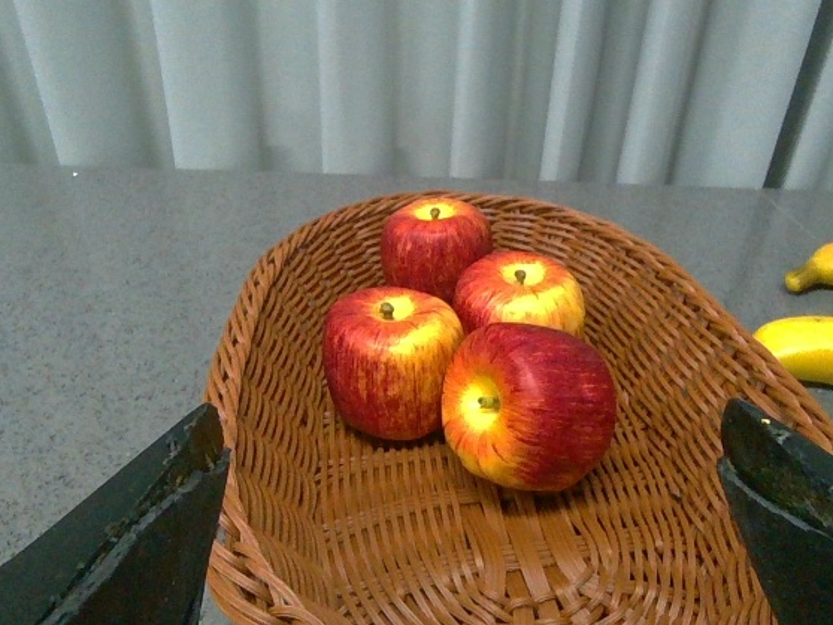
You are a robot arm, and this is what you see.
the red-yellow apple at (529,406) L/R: Right
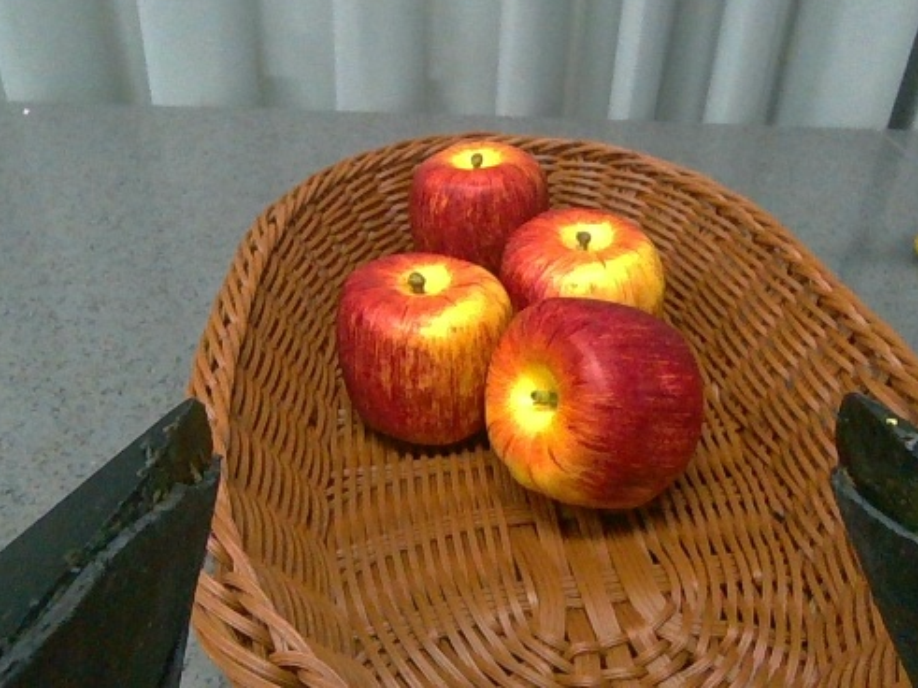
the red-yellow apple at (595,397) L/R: Right
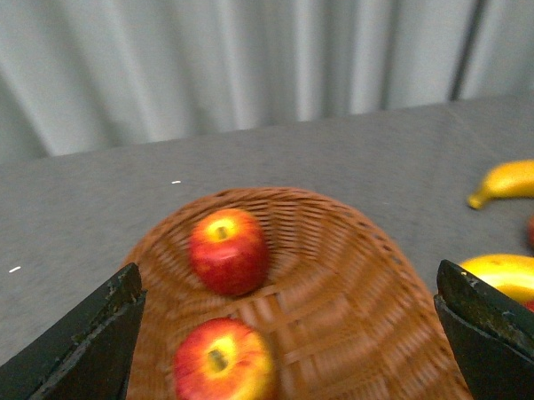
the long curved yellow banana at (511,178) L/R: Right
